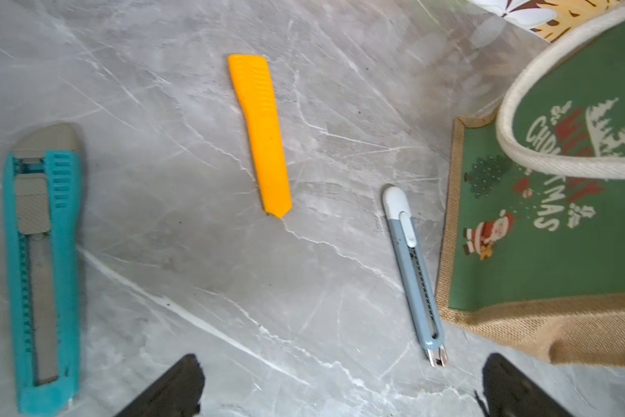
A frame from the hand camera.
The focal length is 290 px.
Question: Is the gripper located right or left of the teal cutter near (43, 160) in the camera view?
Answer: right

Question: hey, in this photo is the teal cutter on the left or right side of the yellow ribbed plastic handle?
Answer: left

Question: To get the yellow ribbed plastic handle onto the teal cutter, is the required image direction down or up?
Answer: down

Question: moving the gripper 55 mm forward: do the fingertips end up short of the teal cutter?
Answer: yes

